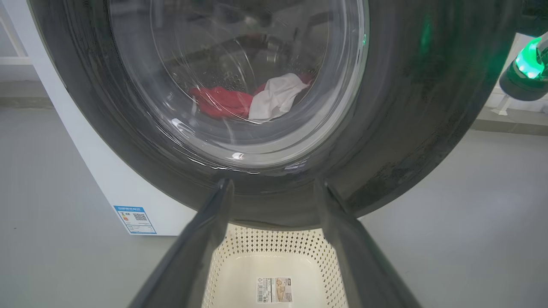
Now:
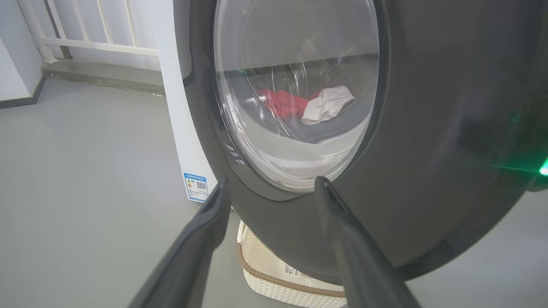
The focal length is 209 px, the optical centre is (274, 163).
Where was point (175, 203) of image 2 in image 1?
[115, 242]
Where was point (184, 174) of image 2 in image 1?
[114, 207]
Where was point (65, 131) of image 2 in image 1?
out of view
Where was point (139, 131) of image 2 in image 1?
[64, 157]
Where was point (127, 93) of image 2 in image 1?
[48, 113]
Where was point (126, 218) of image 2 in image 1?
[52, 274]
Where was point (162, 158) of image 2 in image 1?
[94, 187]
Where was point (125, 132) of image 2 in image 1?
[46, 161]
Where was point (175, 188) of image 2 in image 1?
[114, 222]
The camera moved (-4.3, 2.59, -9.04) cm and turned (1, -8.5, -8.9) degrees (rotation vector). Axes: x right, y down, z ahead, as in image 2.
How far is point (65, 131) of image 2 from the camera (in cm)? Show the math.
In image 1: out of view, so can't triangulate
Depth: about 94.3 cm
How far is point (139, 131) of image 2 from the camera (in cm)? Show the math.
In image 1: (64, 157)
Lens distortion: too large to triangulate
Depth: about 98.8 cm
